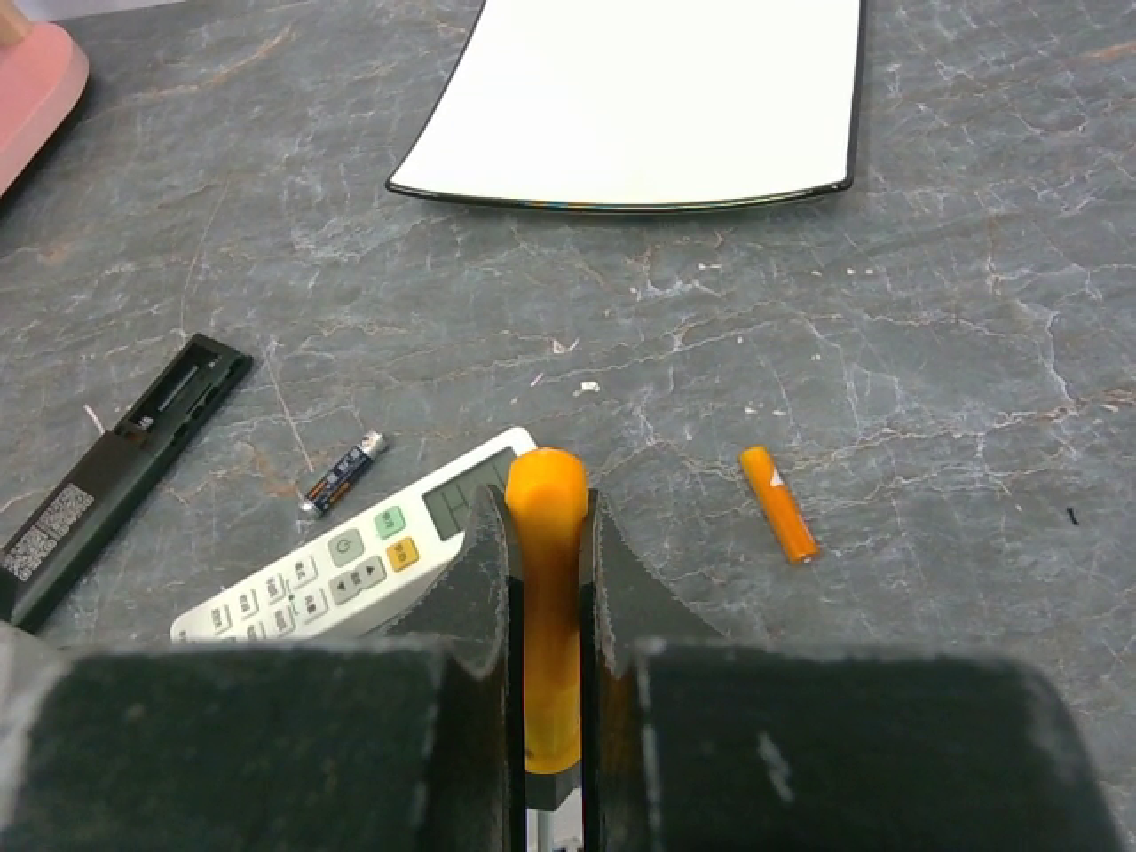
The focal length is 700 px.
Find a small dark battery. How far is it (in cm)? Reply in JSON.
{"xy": [341, 473], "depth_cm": 27.9}
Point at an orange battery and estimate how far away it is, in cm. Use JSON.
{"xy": [781, 506], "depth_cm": 23.2}
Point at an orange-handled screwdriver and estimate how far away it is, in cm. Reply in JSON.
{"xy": [552, 606], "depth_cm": 12.9}
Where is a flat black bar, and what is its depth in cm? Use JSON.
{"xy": [116, 469], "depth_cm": 29.9}
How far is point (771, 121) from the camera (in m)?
0.311
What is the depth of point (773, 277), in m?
0.290
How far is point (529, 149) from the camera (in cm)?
33.8
